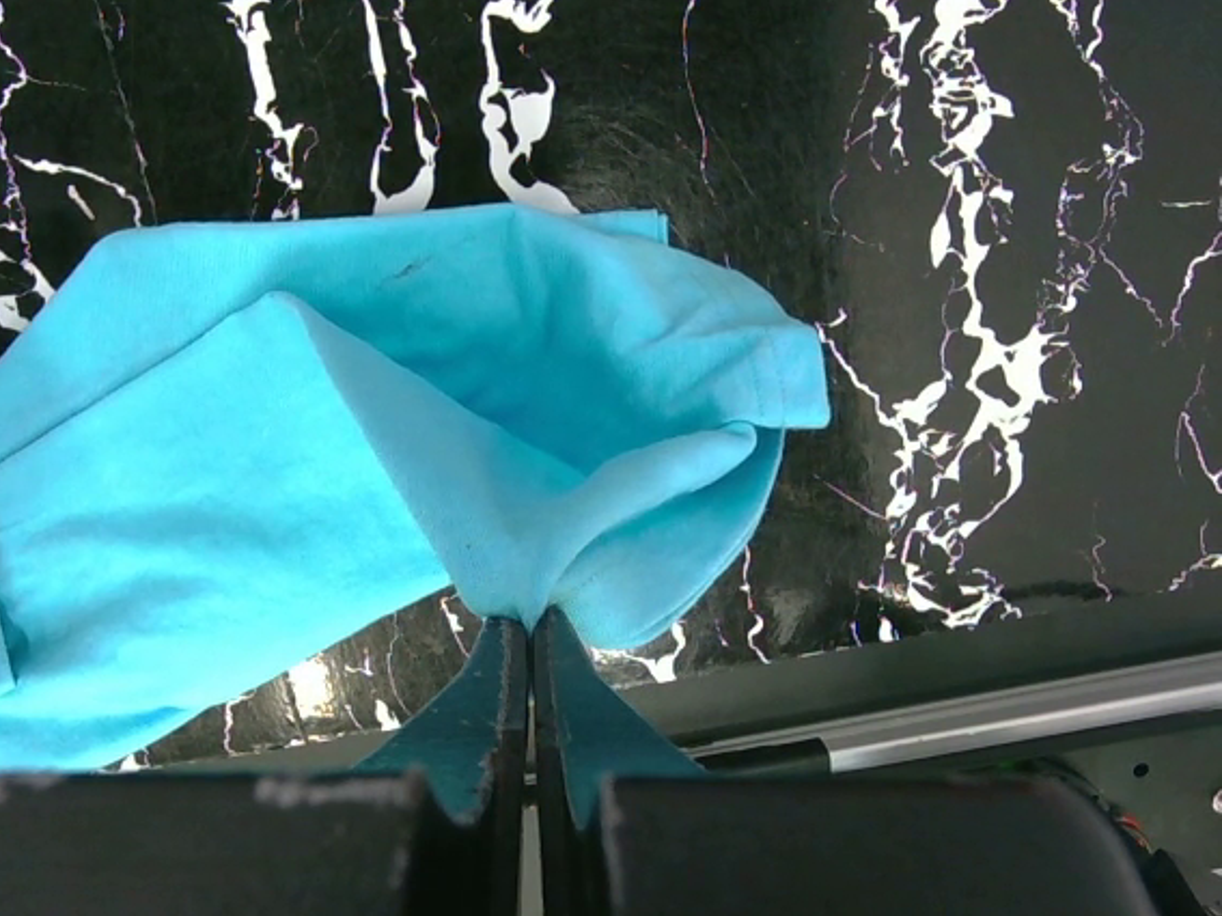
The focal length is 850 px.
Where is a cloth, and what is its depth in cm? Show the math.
Pixel: (257, 434)
Edges: (246, 224), (345, 635)
Size in the image = sqrt((345 - 246)^2 + (635 - 224)^2) = 423 px
Actual size: about 13.2 cm
Depth = focal length * actual size / size in the image = 850 * 13.2 / 423 = 26.5 cm
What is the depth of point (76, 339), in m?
0.264
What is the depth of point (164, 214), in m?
0.262
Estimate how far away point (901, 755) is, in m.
0.327
